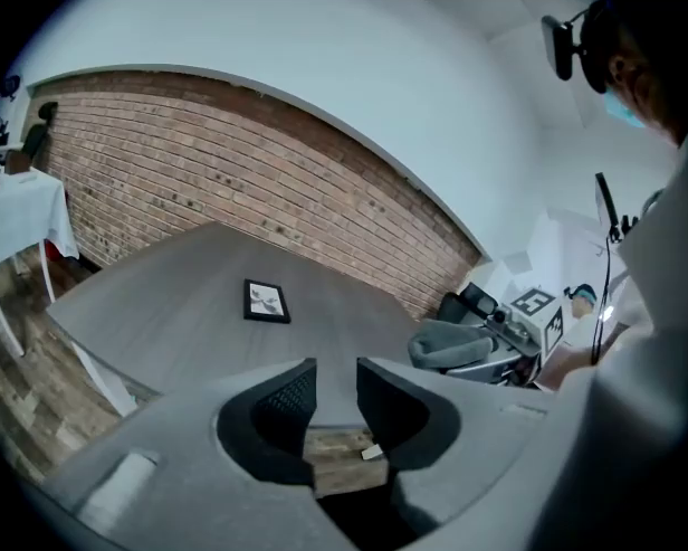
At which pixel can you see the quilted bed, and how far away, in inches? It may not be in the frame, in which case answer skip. skip
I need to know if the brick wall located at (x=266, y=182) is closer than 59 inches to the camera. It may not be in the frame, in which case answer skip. yes
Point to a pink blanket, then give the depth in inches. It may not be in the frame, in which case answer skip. skip
